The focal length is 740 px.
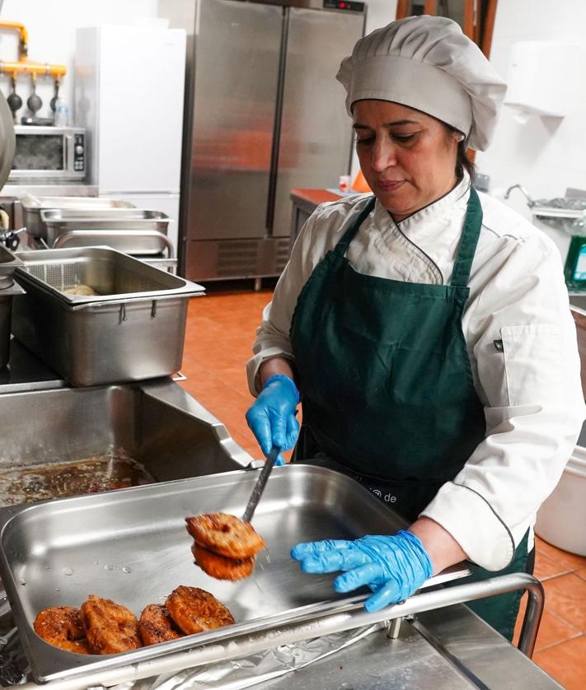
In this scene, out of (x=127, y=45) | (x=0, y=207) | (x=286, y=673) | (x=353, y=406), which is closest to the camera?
(x=286, y=673)

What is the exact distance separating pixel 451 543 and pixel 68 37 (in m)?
5.68

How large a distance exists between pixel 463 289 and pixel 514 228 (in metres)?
0.16

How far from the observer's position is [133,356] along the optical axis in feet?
6.13

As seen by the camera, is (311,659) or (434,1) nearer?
(311,659)

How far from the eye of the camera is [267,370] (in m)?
1.68

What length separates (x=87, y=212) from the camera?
3.46 m

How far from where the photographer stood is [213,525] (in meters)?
1.12

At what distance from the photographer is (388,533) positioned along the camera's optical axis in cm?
121

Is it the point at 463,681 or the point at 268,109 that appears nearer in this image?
the point at 463,681

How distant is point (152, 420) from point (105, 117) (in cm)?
401

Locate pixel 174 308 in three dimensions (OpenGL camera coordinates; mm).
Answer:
(-299, 92, -1875)

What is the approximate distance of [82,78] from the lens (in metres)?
5.59

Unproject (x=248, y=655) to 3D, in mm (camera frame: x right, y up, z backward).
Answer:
(-61, -428, -1024)

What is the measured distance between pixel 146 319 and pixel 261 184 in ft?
14.6

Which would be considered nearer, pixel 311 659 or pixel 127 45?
pixel 311 659

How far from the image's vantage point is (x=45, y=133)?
5211mm

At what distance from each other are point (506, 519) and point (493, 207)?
60cm

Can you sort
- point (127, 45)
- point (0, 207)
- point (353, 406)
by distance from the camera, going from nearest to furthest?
1. point (353, 406)
2. point (0, 207)
3. point (127, 45)

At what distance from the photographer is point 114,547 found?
1188 mm

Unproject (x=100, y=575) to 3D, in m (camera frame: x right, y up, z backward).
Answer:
(-0.29, -0.35, -1.14)

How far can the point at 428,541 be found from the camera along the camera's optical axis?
3.71ft

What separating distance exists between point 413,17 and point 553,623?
2.10 metres
